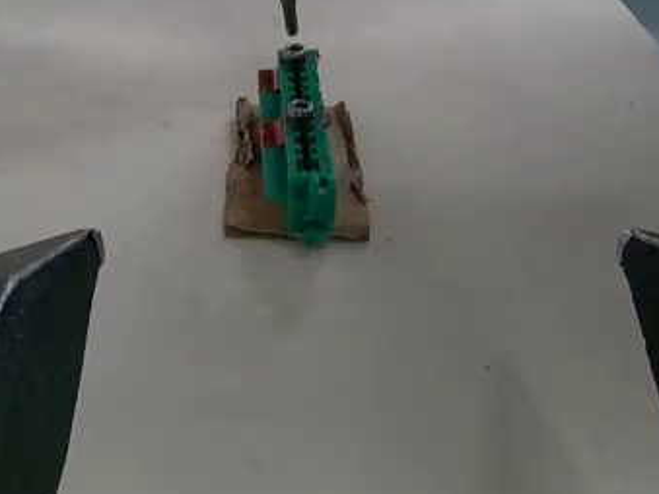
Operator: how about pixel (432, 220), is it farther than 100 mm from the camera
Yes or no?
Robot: yes
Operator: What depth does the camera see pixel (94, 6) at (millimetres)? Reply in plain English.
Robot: Relative to the camera, pixel (94, 6) sits at a depth of 194 mm.
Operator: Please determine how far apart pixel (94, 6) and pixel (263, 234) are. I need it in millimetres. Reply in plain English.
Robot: The real-world distance between pixel (94, 6) and pixel (263, 234) is approximately 93 mm.
